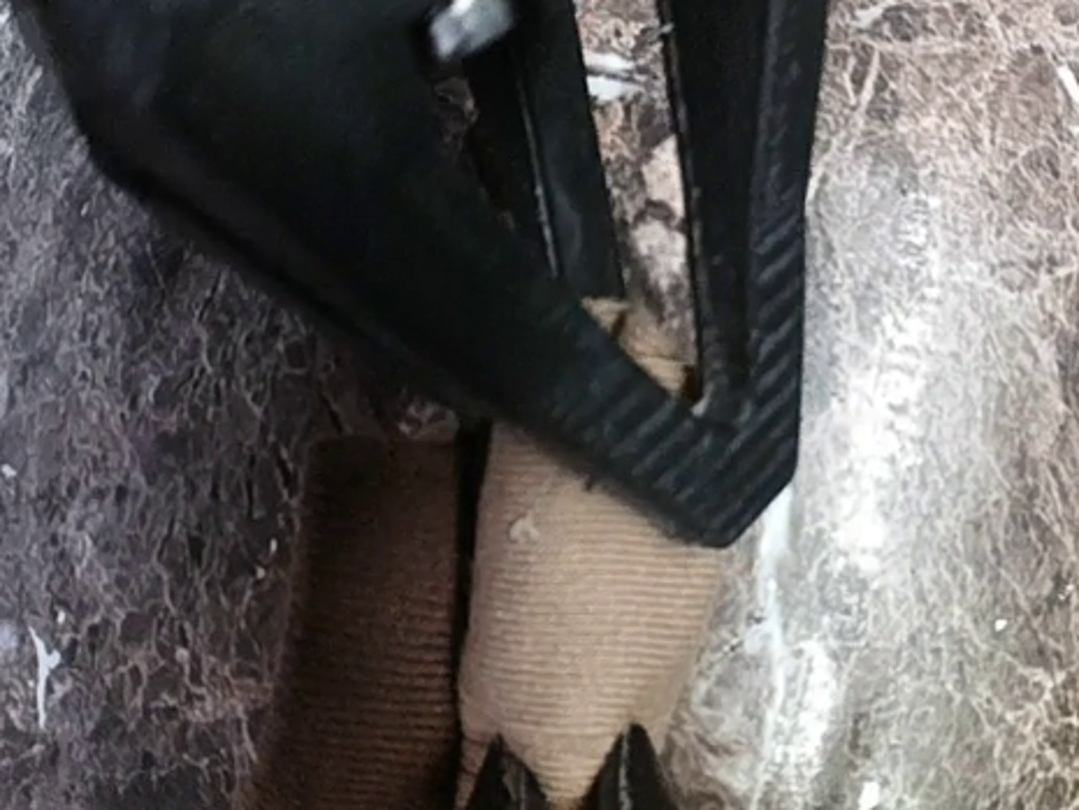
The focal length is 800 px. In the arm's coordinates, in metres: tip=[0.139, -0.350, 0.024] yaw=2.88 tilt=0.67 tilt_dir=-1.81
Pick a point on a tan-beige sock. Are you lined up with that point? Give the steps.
Tan-beige sock: at (585, 567)
Going straight down, the gripper lands at: (572, 761)
Gap right in the image ≈ 0.002 m
Gap up in the image ≈ 0.026 m
Image right, in the arm's axes = (cos(yaw), sin(yaw)) = (cos(2.88), sin(2.88)) = (-0.966, 0.259)
Image up, in the arm's axes = (-sin(yaw), cos(yaw)) = (-0.259, -0.966)
Move = gap right × image right + gap up × image up = 0.002 × (-0.966, 0.259) + 0.026 × (-0.259, -0.966) = (-0.009, -0.025) m
Goal = tip + move = (0.139, -0.350) + (-0.009, -0.025) = (0.130, -0.375) m
Length of the move = √((-0.009)² + (-0.025)²) = 0.027 m
Lined up (within 0.02 m)? 0.027 ≥ 0.02, so no
